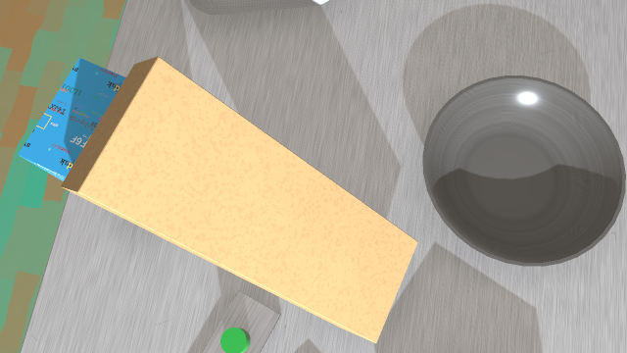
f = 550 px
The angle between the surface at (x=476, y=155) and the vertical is 89 degrees.
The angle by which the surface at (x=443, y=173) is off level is 39 degrees.
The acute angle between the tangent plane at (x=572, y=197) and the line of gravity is 58 degrees.
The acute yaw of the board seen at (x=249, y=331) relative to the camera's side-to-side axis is 61 degrees.
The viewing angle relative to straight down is 17 degrees.
